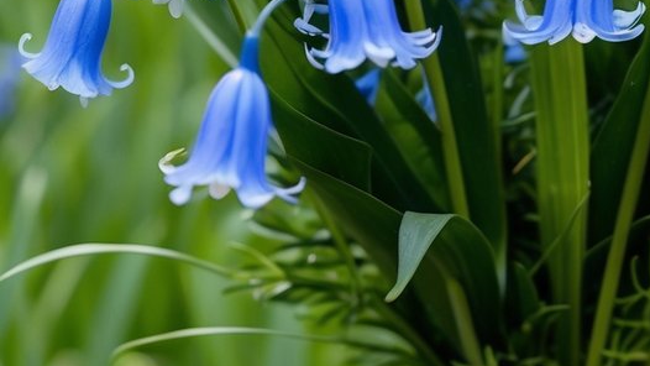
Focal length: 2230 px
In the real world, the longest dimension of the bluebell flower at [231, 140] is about 2.4 centimeters.
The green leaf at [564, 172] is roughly 0.8 centimeters across.
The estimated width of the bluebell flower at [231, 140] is 1.7 centimeters.
